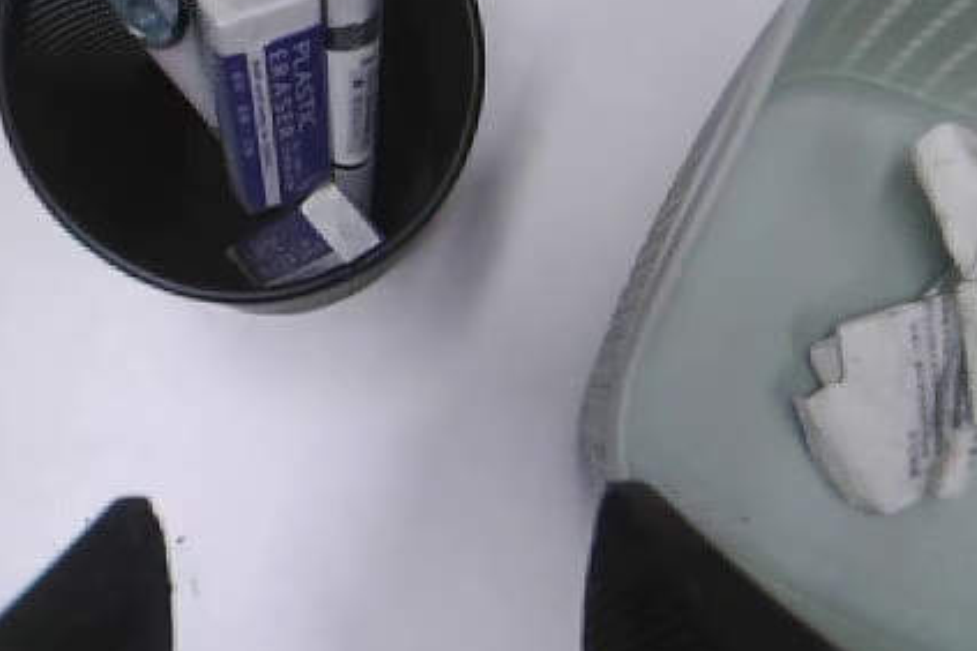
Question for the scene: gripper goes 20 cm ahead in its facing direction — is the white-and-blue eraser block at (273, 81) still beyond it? no
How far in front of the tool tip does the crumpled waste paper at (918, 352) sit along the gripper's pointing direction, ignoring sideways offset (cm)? 14.8 cm
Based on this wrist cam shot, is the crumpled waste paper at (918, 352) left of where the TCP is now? no
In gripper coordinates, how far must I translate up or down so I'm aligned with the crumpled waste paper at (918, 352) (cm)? down by 4.3 cm
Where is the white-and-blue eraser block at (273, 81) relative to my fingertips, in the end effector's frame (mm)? left by 17 mm, then up by 32 mm, then forward by 106 mm
